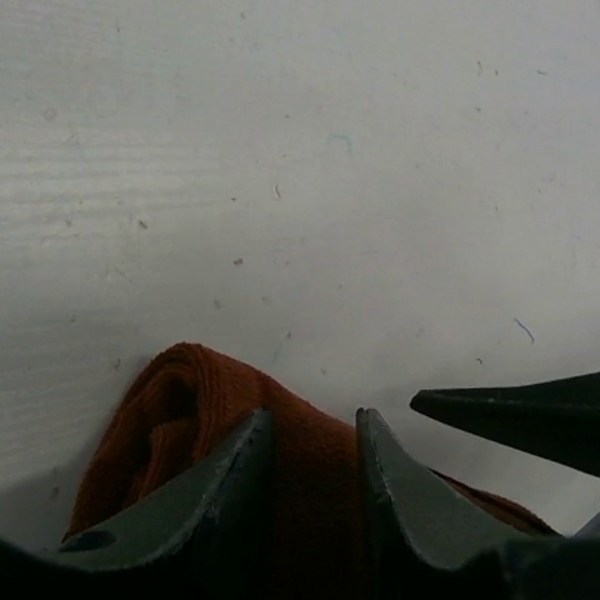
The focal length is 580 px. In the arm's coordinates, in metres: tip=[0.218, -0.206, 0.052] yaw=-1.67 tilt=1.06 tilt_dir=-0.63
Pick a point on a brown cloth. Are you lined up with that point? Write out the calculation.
Brown cloth: at (194, 391)
Going straight down, the gripper lands at: (305, 415)
Error right in the picture: about -0.023 m
Error up in the picture: about 0.006 m
Picture right, in the arm's axes = (cos(yaw), sin(yaw)) = (cos(-1.67), sin(-1.67)) = (-0.099, -0.995)
Picture up, in the arm's axes = (-sin(yaw), cos(yaw)) = (0.995, -0.099)
Move = error right * picture right + error up * picture up = -0.023 * (-0.099, -0.995) + 0.006 * (0.995, -0.099) = (0.008, 0.022) m
Goal = tip + move = (0.218, -0.206) + (0.008, 0.022) = (0.226, -0.184) m
Length of the move = sqrt(0.008^2 + 0.022^2) = 0.023 m
Lined up (within 0.02 m)? 0.023 >= 0.02, so no
